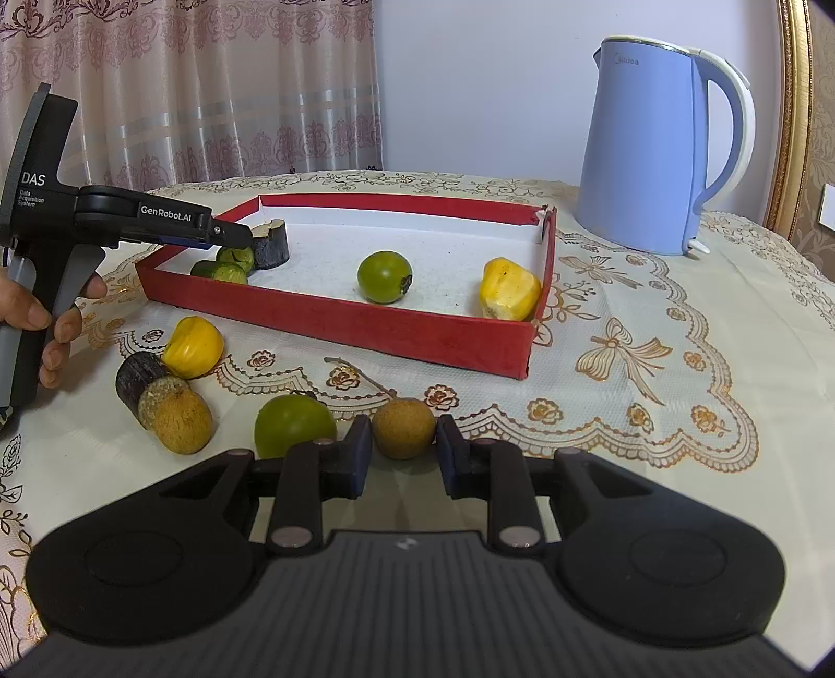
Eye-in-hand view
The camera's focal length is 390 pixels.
Under the convention that brightness falls off with distance from the lens in a depth image, which object shows up more brightly, the small yellow-brown fruit located at [404, 422] or the blue kettle?
the small yellow-brown fruit
Which side of the round green fruit located at [384, 276] is the inner side, facing the blue kettle, in the image, left or right?
right
Would cropping away the right half of the photo leave the blue kettle in it?
no
